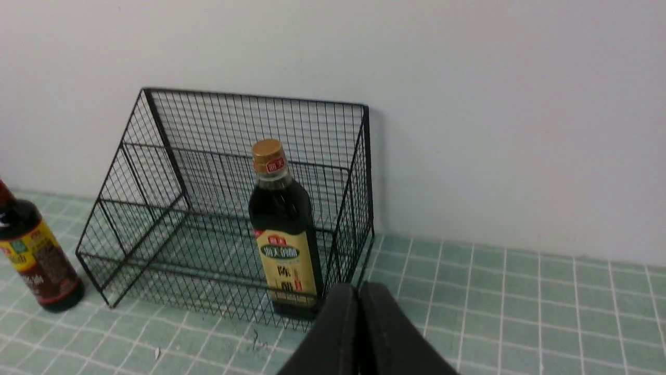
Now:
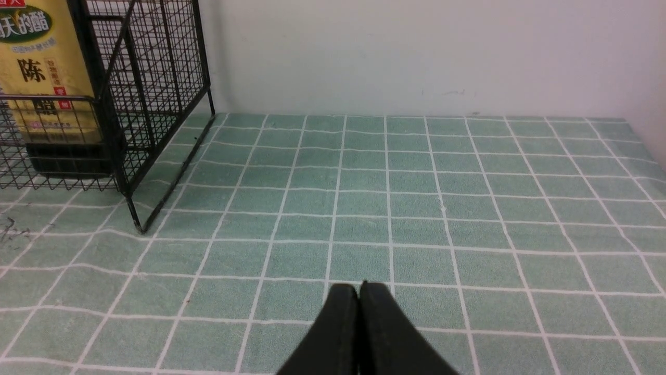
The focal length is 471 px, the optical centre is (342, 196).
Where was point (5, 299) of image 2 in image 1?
out of view
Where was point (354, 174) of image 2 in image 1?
[475, 318]
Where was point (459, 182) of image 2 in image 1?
[557, 338]
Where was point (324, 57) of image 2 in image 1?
[459, 210]
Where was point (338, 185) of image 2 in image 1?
[463, 329]
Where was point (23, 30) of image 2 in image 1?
[283, 255]
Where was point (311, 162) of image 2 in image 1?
[444, 300]
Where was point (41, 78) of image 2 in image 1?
[288, 275]
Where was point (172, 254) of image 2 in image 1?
out of view
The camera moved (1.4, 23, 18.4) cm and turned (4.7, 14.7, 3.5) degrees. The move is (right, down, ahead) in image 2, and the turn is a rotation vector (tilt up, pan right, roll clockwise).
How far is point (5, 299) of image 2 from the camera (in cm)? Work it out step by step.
Match in image 1: out of view, so can't triangulate
Depth: about 32.7 cm
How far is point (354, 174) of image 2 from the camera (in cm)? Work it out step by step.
Match in image 1: (475, 318)
Lens distortion: small
Corrected for the turn = (475, 318) rotated by (-4.7, -14.7, -3.5) degrees = (361, 350)
Disparity in y = 350 - 174 = 176 px
Pixels from centre = 350 - 196 = 154 px
Depth = (focal length * move down - pixels from centre * move ahead) / disparity = (471 * 23 - 154 * 18.4) / 176 = (10833 - 2833.6) / 176 = 7999.4 / 176 = 45.5 cm
